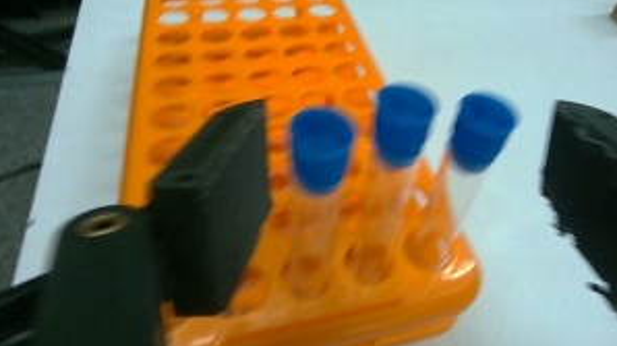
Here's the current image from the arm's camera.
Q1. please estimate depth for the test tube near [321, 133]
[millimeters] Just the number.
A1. 109

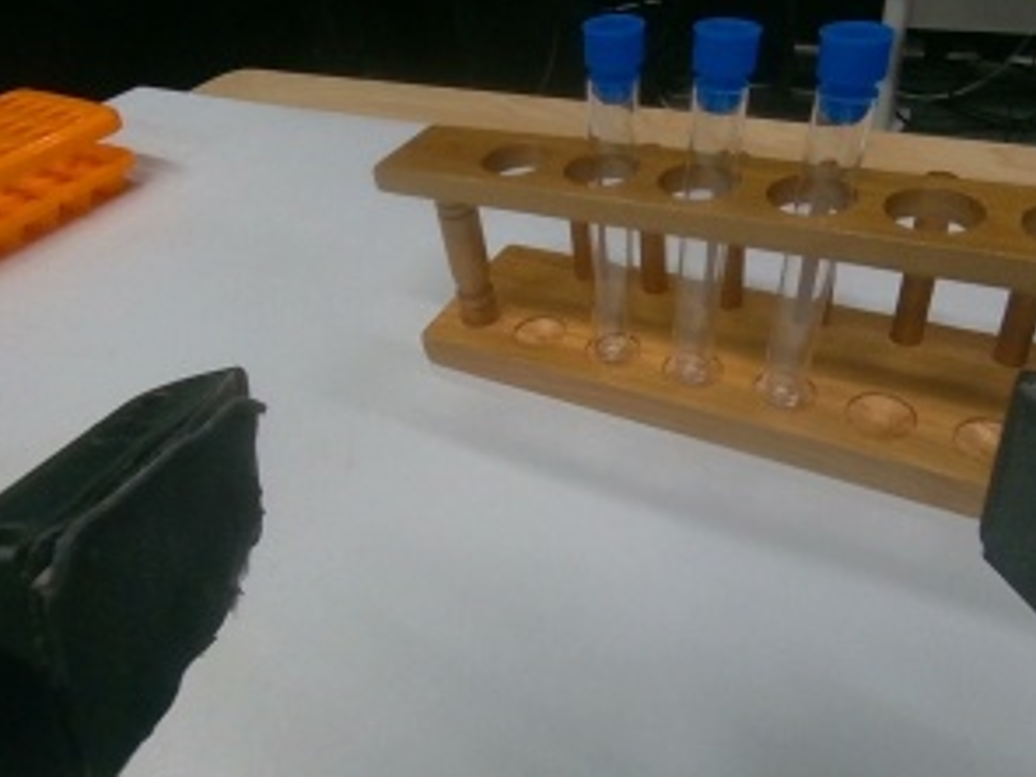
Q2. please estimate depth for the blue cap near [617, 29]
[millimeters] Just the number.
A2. 197

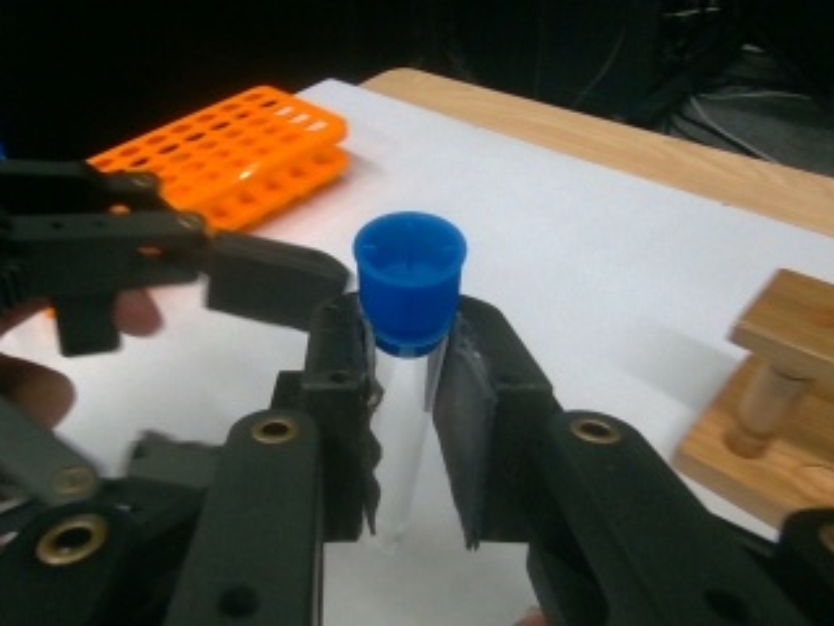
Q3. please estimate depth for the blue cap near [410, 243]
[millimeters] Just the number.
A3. 71

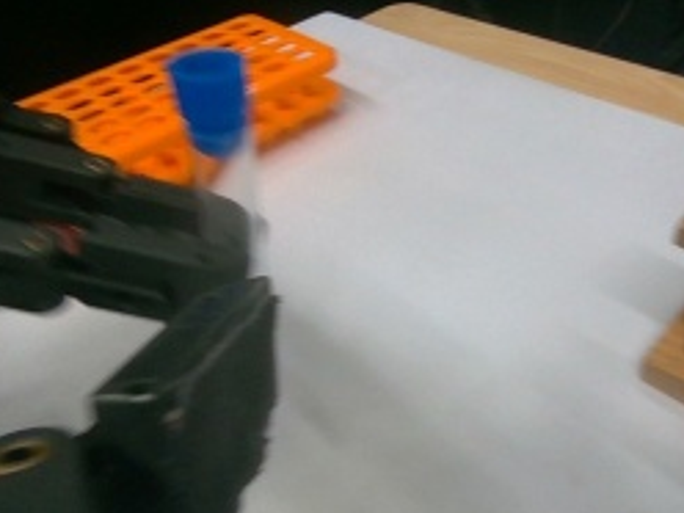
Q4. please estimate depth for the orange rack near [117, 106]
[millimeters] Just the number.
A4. 383

